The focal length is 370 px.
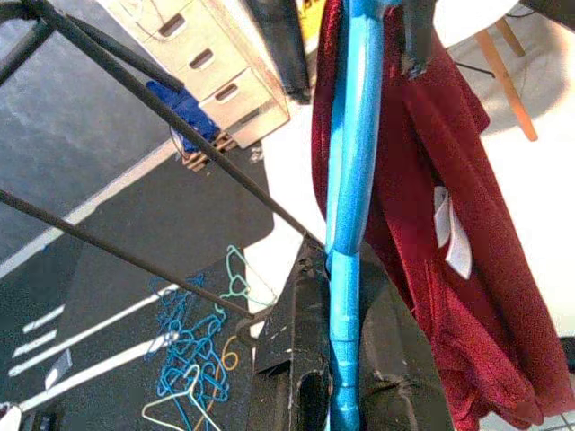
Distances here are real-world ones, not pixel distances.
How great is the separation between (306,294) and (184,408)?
116.8cm

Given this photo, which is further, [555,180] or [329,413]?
[555,180]

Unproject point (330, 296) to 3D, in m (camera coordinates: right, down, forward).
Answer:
(0.008, 0.017, 0.075)

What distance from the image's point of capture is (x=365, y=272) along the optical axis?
8.0 cm

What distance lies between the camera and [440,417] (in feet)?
0.204

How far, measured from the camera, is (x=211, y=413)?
39.55 inches

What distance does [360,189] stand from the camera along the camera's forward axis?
0.069 metres

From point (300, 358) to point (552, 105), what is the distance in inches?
46.63

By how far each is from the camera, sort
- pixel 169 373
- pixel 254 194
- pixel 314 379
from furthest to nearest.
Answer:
pixel 169 373 → pixel 254 194 → pixel 314 379

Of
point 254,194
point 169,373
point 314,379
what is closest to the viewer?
point 314,379

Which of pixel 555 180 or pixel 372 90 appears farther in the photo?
pixel 555 180

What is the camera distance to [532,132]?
3.104 ft

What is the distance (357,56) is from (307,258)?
0.144 ft

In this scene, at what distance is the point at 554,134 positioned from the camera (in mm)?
926

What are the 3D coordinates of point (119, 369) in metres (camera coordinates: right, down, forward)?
(-0.603, 0.552, 1.290)

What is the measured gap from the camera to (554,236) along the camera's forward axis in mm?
823

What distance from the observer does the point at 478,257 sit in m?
0.215

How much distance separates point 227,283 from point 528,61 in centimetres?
116.3

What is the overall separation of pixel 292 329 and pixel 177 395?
3.941 feet

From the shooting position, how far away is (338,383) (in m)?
0.066

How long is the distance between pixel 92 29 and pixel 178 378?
100.1 cm

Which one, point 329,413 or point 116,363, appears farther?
point 116,363

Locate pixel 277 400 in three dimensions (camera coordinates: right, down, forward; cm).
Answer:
(-0.2, 3.2, 6.3)
